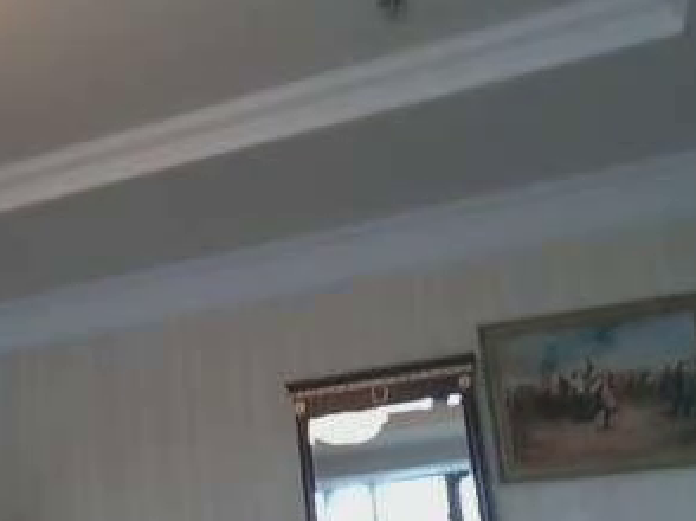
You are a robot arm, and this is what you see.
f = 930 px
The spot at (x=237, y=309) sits 4.00 m from the camera.
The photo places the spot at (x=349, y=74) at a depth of 2.99 m.
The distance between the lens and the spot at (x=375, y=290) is 3.87 m.
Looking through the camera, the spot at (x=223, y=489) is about 3.78 m away.
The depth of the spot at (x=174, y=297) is 4.09 m.
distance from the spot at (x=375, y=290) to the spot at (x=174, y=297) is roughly 0.91 m
